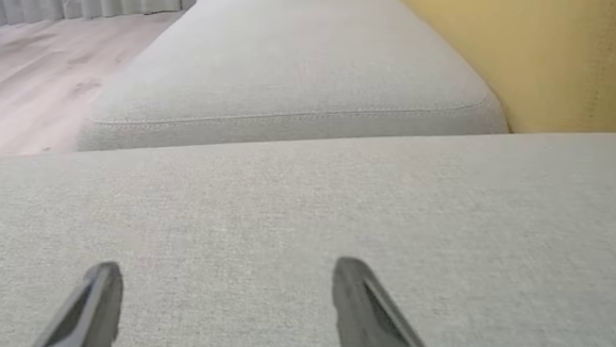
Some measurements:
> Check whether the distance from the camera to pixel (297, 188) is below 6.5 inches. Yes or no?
No.
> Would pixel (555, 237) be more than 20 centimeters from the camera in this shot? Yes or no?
Yes.
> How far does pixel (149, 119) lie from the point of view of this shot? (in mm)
667 millimeters.
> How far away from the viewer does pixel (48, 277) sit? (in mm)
265 millimeters.
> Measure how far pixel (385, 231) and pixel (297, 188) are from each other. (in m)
0.076 meters.
